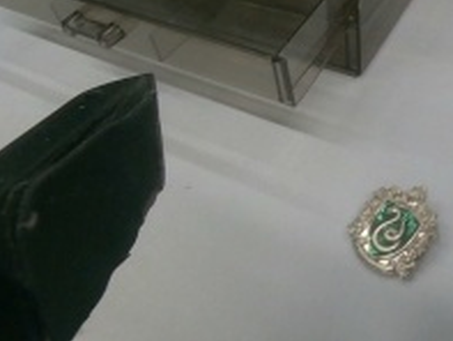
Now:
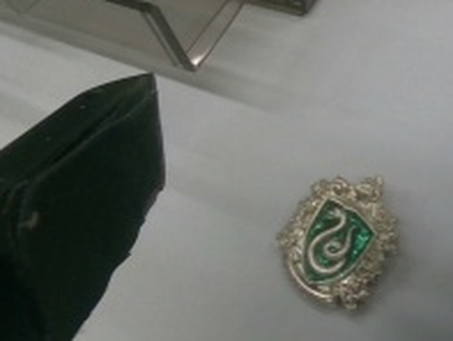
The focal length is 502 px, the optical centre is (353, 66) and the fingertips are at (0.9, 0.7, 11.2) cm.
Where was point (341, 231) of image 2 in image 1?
[397, 222]
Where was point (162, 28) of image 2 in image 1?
[283, 75]
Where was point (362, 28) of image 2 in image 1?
[403, 88]
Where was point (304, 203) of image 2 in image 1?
[369, 203]
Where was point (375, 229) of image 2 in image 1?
[421, 221]
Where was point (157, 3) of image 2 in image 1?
[284, 55]
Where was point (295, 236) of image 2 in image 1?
[361, 226]
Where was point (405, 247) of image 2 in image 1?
[441, 238]
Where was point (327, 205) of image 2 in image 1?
[386, 204]
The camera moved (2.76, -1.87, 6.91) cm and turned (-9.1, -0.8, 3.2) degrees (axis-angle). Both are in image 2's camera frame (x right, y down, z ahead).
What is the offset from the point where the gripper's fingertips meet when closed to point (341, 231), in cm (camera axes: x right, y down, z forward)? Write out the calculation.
In image 1: (397, 222)
Lens distortion: small
With the camera's turn undone = (397, 222) rotated by (9.1, 0.8, -3.2) degrees = (409, 135)
Parallax in y = 135 - 231 = -96 px
Pixels from centre = 135 - 66 = 69 px
Depth = (focal length * move down - pixels from centre * move ahead) / parallax = (502 * (-1.87) - 69 * 6.91) / (-96) = (-938.74 - 476.79) / (-96) = -1415.53 / (-96) = 14.7 cm
Right of the camera = (x - centre x) * depth / focal length = (341 - 353) * 14.7 / 502 = -0.4 cm
Down from the camera = (y - centre y) * depth / focal length = (231 - 66) * 14.7 / 502 = 4.8 cm
From the fingertips = (right, down, depth) - fingertips = (-0.4, 4.8, 14.7) - (0.9, 0.7, 11.2) = (-1.3, 4.1, 3.5) cm
Between the fingers? no
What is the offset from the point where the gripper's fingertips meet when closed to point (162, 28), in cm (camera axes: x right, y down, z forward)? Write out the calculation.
In image 1: (283, 75)
Lens distortion: small
With the camera's turn undone = (283, 75) rotated by (9.1, 0.8, -3.2) degrees = (288, -1)
Parallax in x = 288 - 162 = 126 px
Pixels from centre = 288 - 353 = -65 px
Depth = (focal length * move right - pixels from centre * move ahead) / parallax = (502 * 2.76 - (-65) * 6.91) / 126 = (1385.52 - (-449.15)) / 126 = 1834.67 / 126 = 14.6 cm
Right of the camera = (x - centre x) * depth / focal length = (162 - 353) * 14.6 / 502 = -5.6 cm
Down from the camera = (y - centre y) * depth / focal length = (28 - 66) * 14.6 / 502 = -1.1 cm
From the fingertips = (right, down, depth) - fingertips = (-5.6, -1.1, 14.6) - (0.9, 0.7, 11.2) = (-6.5, -1.8, 3.4) cm
Between the fingers? no
